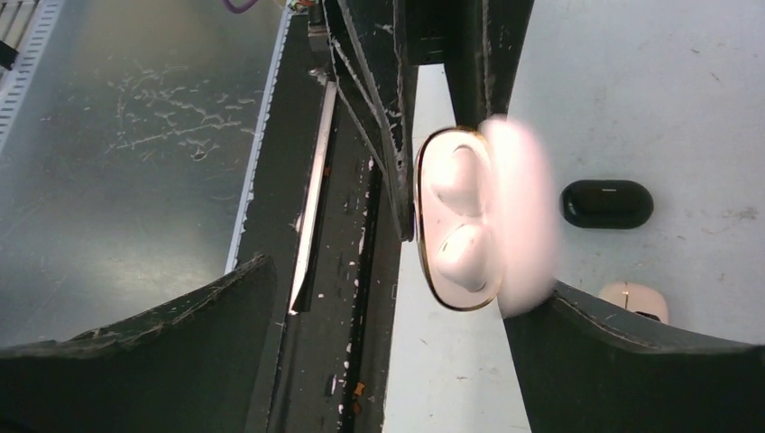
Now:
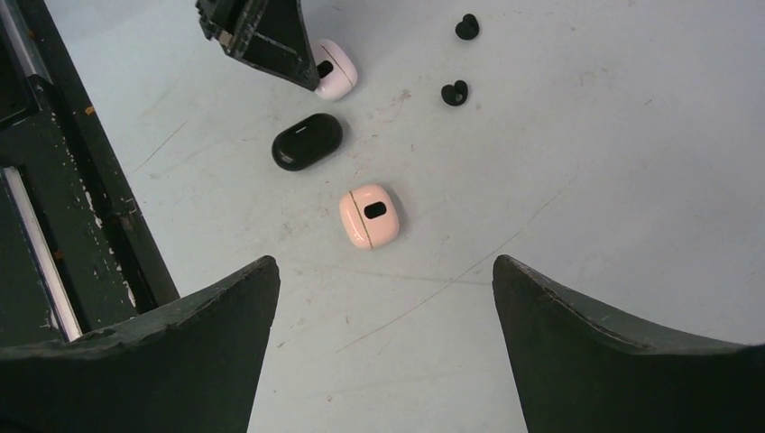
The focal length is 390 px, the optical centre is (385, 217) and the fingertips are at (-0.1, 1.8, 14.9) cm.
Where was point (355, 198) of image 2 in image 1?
[629, 295]
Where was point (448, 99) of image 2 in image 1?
out of view
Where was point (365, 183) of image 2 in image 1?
[642, 282]
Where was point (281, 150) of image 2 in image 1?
[572, 198]
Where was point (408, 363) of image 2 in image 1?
out of view
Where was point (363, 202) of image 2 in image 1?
[635, 304]
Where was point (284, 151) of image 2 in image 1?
[574, 200]
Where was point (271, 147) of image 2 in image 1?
[564, 190]
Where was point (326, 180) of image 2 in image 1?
[597, 252]
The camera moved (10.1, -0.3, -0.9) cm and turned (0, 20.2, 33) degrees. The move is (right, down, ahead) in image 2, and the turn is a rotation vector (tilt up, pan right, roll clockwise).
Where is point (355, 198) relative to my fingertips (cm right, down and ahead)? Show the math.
In image 1: (629, 295)
Lens distortion: small
With the camera's turn undone = (629, 295) rotated by (0, -20.2, -33) degrees = (475, 194)
Parallax in x = 475 − 355 = 120 px
Pixels from centre = 475 − 385 = 90 px
Depth = (focal length × move right − pixels from centre × move ahead) / parallax = (390 × 10.1 − 90 × (-0.9)) / 120 = (3939 − (-81)) / 120 = 4020 / 120 = 33.5 cm
Right of the camera = (x − centre x) × depth / focal length = (355 − 385) × 33.5 / 390 = -2.6 cm
Down from the camera = (y − centre y) × depth / focal length = (198 − 217) × 33.5 / 390 = -1.6 cm
Offset = (right, down, depth) − fingertips = (-2.6, -1.6, 33.5) − (-0.1, 1.8, 14.9) = (-2.5, -3.4, 18.6) cm
Would closing now pinch that exact spot? no
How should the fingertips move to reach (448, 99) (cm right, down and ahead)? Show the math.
In image 1: out of view, so can't triangulate
Depth ≈ 36.6 cm
Right of the camera = (x − centre x) × depth / focal length = (448 − 385) × 36.6 / 390 = 5.9 cm
Down from the camera = (y − centre y) × depth / focal length = (99 − 217) × 36.6 / 390 = -11.1 cm
Offset = (right, down, depth) − fingertips = (5.9, -11.1, 36.6) − (-0.1, 1.8, 14.9) = (6.0, -12.9, 21.7) cm
Would closing now pinch that exact spot? no
